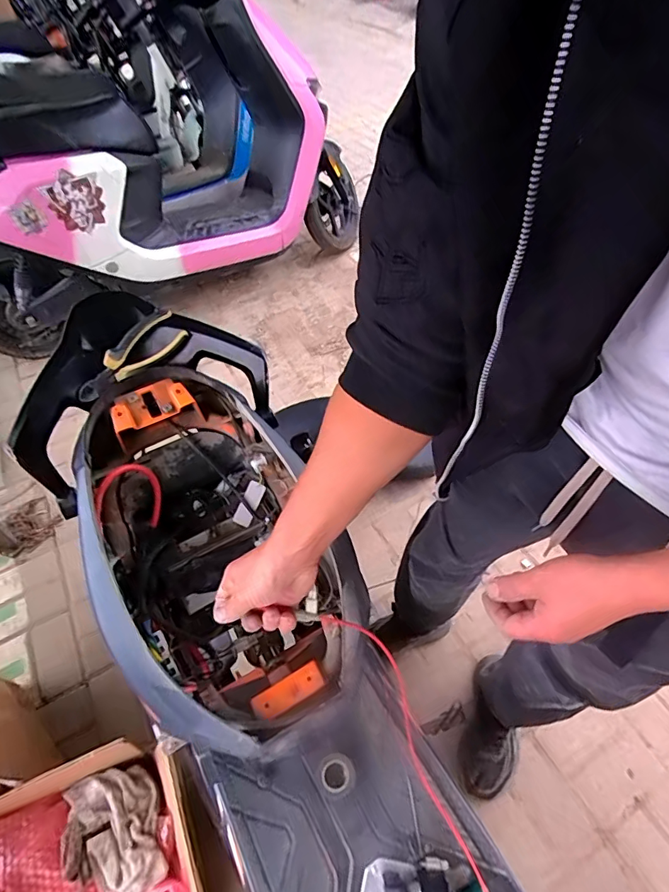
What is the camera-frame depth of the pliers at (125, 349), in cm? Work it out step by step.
Edges: (78, 398), (187, 331)
Actual size across the line of sight ≈ 17.3 cm
Size in the image = sqrt((187 - 78)^2 + (398 - 331)^2) = 128 px
Focal length ≈ 470 px
Distance = focal length * actual size / size in the image = 470 * 17.3 / 128 = 63.5 cm
